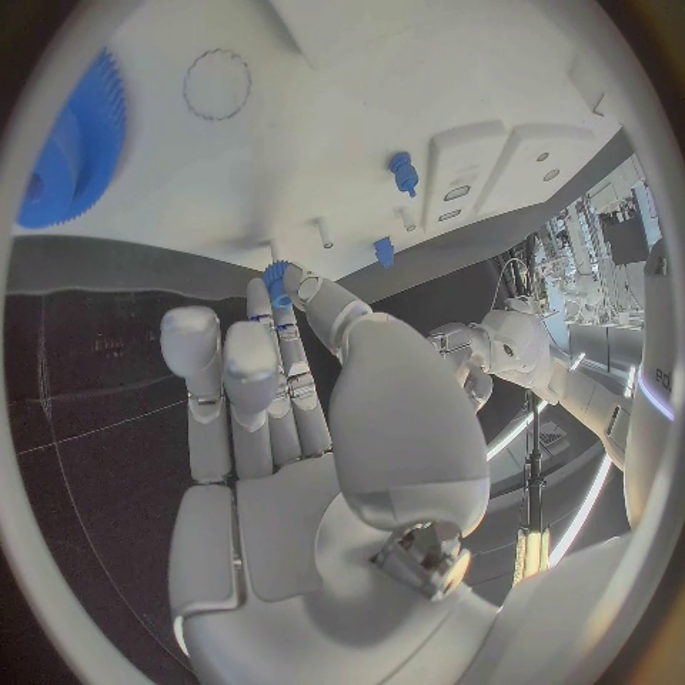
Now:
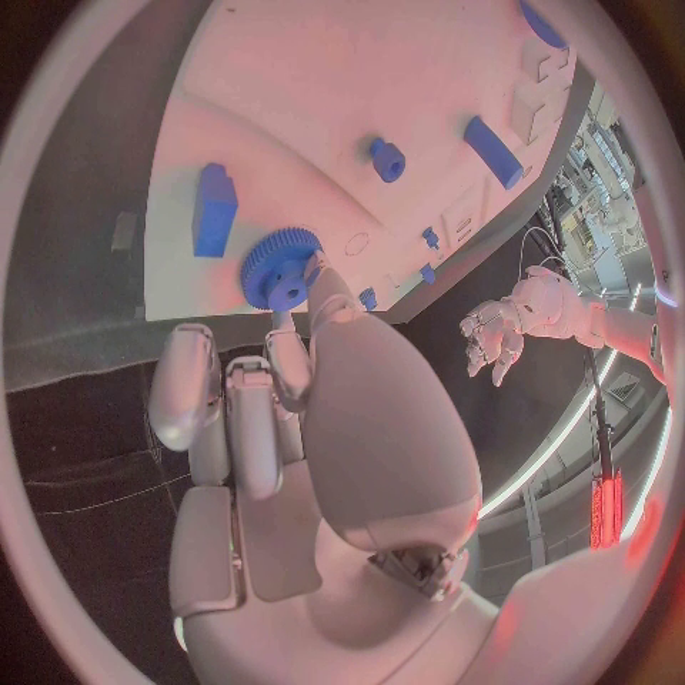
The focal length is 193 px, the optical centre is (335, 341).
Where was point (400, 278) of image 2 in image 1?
[342, 241]
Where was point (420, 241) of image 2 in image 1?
[385, 179]
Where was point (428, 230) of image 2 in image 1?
[405, 159]
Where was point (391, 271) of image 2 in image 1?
[326, 217]
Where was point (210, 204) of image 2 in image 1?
moved
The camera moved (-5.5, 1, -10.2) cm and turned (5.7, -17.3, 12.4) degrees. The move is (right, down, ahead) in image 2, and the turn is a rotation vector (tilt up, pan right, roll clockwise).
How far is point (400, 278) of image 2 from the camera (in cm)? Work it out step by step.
Match in image 1: (342, 241)
Lens distortion: too large to triangulate
Depth ~ 28.7 cm
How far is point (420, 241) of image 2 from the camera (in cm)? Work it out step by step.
Match in image 1: (385, 179)
Lens distortion: too large to triangulate
Depth ~ 21.1 cm
